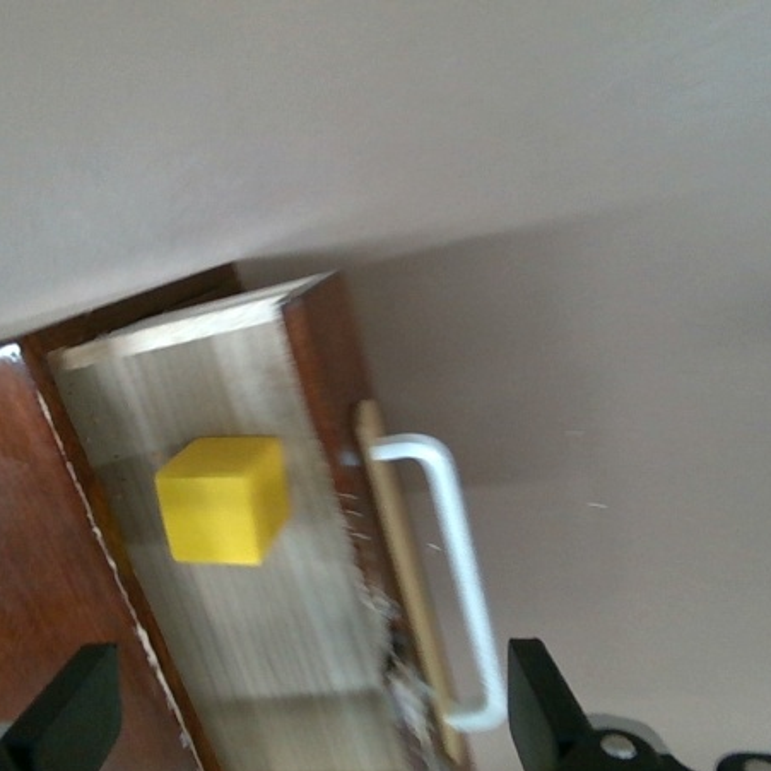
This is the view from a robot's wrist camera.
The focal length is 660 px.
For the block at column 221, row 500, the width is 0.064 m.
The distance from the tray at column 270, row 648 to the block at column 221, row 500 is 0.124 m.
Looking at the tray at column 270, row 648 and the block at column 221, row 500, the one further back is the tray.
